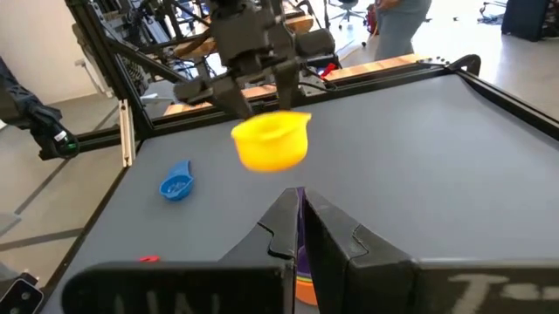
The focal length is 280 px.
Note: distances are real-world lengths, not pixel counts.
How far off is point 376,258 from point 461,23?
523.8 centimetres

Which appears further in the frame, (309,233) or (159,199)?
(159,199)

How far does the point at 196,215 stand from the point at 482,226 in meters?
0.371

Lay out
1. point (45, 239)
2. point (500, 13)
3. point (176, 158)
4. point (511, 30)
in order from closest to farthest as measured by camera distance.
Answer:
point (176, 158)
point (45, 239)
point (511, 30)
point (500, 13)

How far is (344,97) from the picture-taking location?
26.02 inches

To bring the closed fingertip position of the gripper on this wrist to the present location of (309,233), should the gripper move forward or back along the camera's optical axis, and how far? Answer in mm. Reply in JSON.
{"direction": "back", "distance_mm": 22}

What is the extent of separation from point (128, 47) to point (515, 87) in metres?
2.943

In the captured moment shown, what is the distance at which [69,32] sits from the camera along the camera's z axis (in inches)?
136.05

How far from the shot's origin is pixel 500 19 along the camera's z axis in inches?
145.35

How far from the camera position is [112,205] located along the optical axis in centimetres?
49.6

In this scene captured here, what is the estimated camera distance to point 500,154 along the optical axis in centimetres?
40.4

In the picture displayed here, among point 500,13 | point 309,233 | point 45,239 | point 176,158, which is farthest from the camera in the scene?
point 500,13

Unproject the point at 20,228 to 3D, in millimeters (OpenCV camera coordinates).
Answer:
(-1788, 501, 1956)

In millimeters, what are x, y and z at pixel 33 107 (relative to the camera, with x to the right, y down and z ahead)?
(-575, -118, 662)

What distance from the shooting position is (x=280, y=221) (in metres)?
0.075

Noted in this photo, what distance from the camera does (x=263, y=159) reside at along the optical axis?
24.9 centimetres

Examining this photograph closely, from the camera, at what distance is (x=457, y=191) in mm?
365

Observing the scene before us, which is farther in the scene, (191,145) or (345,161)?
(191,145)

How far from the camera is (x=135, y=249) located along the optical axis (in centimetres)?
39.6

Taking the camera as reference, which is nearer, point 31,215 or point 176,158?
point 176,158

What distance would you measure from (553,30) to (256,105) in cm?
396.1

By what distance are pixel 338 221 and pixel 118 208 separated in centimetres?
50.9

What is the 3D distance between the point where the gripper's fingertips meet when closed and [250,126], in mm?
180

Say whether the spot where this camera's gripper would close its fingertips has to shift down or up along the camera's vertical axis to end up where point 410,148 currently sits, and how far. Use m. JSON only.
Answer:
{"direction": "up", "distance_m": 0.033}

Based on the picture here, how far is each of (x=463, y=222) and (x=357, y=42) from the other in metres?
4.451

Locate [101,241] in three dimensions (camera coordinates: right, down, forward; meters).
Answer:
(-0.265, 0.127, 0.425)

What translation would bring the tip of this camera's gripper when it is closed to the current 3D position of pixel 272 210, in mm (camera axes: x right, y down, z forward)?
(-12, -3, -25)
